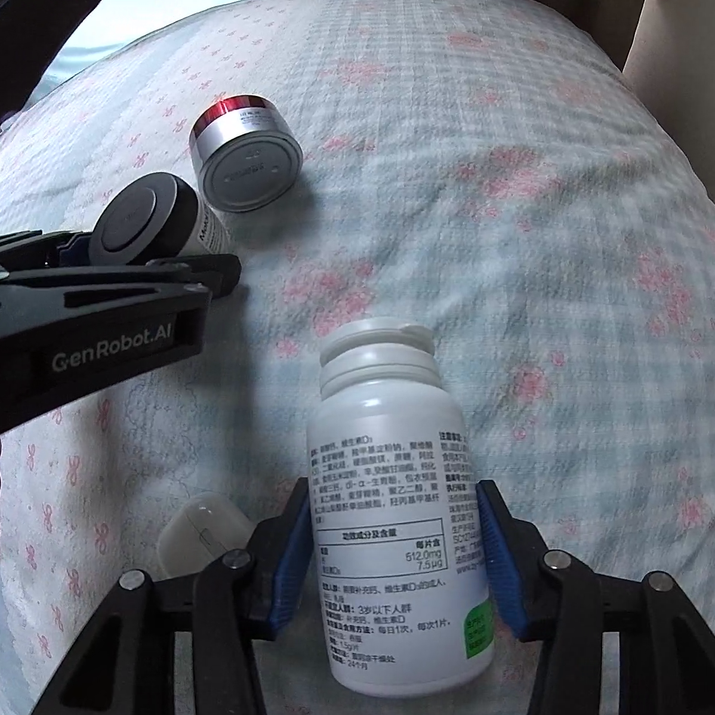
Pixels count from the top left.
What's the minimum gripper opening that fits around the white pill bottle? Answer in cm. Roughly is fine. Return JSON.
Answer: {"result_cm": 4}
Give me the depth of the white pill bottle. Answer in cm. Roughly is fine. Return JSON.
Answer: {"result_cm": 8}
